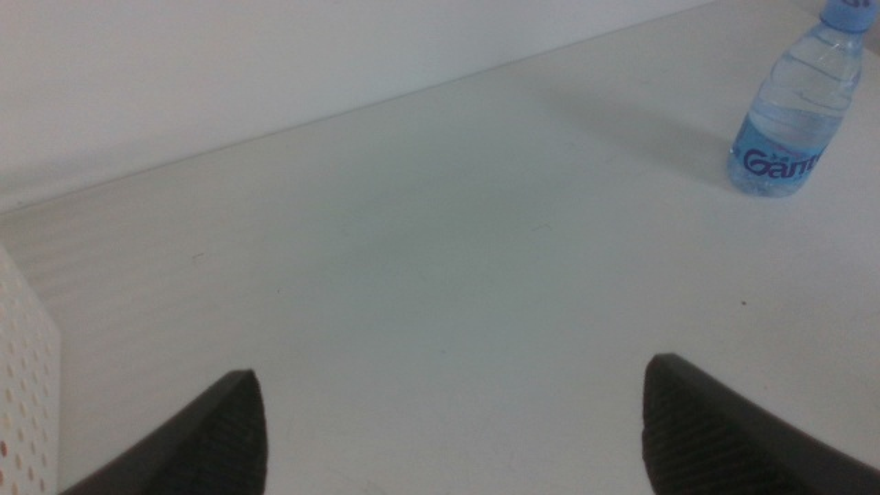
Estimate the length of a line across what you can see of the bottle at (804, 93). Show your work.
True span ≈ 6.1 cm
Edge pixels: (769, 73), (843, 116)
Span in the image = √((843 − 769)² + (116 − 73)²) = 86 px
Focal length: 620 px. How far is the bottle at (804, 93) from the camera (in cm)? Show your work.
Depth = focal length × true span / span in the image = 620 × 6.1 / 86 = 44.0 cm
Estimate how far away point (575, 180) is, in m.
0.544
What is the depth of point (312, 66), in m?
0.567
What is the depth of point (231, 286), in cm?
47.3
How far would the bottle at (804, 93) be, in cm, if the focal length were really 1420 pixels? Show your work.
Depth = focal length × true span / span in the image = 1420 × 6.1 / 86 = 100.7 cm
